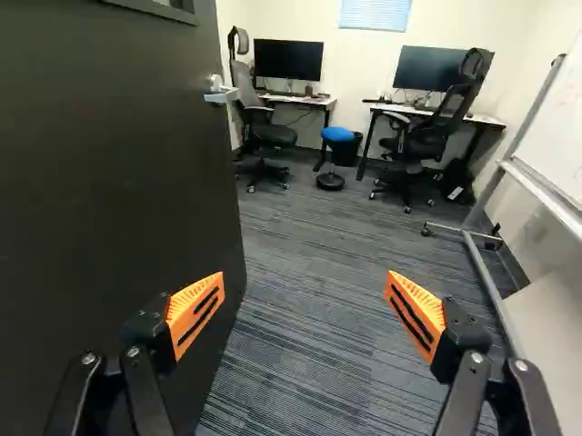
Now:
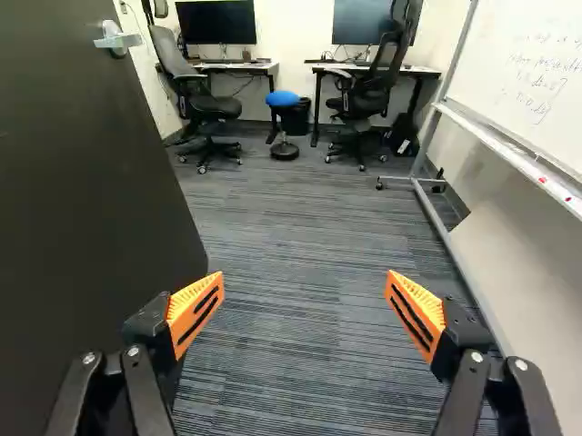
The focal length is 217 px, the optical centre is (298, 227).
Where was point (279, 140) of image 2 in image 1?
[326, 170]
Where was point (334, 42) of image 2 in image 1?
[394, 85]
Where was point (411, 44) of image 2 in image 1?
[477, 94]
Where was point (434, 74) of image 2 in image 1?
[497, 126]
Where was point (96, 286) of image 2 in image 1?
hidden
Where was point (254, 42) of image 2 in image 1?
[317, 79]
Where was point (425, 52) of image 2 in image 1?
[489, 101]
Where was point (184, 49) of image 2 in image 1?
[253, 80]
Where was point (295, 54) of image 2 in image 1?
[354, 93]
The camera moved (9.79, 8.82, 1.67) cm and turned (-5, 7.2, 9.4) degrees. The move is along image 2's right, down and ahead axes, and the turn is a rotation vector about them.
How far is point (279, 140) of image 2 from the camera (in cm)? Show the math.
Same point in image 1: (326, 170)
Lens distortion: small
Corrected for the turn = (326, 170) rotated by (5, -7.2, -9.4) degrees = (288, 148)
Parallax in x = 288 − 279 = 9 px, too small to triangulate
Depth by eye ≈ 271.9 cm
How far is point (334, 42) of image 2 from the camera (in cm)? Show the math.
Same point in image 1: (394, 85)
Lens distortion: small
Corrected for the turn = (394, 85) rotated by (5, -7.2, -9.4) degrees = (342, 51)
Parallax in y = 51 − 42 = 9 px, too small to triangulate
Depth by eye ≈ 216.1 cm
